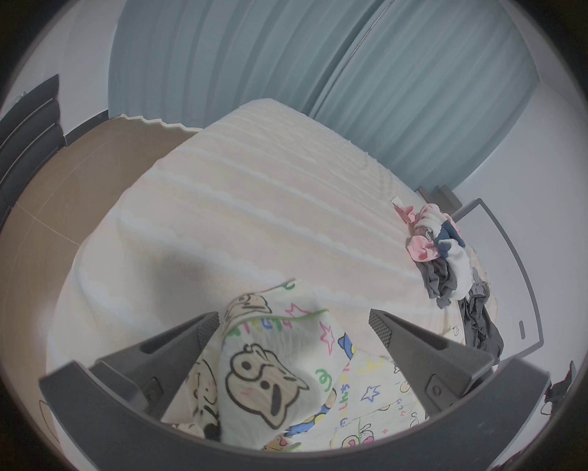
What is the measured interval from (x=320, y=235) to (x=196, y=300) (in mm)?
171

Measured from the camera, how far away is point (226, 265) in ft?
0.467

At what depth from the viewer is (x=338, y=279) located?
192mm

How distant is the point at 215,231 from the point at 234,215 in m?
0.033

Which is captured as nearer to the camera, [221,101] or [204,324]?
[204,324]

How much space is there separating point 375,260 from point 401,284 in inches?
2.83

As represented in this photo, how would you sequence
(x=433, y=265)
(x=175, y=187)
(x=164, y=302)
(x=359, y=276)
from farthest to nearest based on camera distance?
1. (x=433, y=265)
2. (x=359, y=276)
3. (x=175, y=187)
4. (x=164, y=302)

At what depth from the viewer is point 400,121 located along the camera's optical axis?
0.866 meters

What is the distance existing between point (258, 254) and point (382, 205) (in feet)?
1.311

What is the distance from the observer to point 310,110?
873 mm

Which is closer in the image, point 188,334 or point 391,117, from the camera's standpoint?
point 188,334

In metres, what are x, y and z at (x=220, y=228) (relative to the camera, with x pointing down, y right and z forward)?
(-0.007, -0.078, 0.162)

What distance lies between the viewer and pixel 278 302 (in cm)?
13.6

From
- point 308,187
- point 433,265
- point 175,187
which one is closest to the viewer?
point 175,187

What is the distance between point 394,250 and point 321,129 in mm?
649

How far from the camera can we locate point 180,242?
0.132 m

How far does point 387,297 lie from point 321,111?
3.705 feet

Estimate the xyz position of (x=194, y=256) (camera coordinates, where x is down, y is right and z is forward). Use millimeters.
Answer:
(20, -92, 132)

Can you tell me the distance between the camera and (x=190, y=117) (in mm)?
865

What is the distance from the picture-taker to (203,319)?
75 mm

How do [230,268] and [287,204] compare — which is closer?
[230,268]

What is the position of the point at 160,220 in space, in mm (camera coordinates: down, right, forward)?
(-16, -137, 134)

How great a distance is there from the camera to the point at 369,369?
0.134 metres
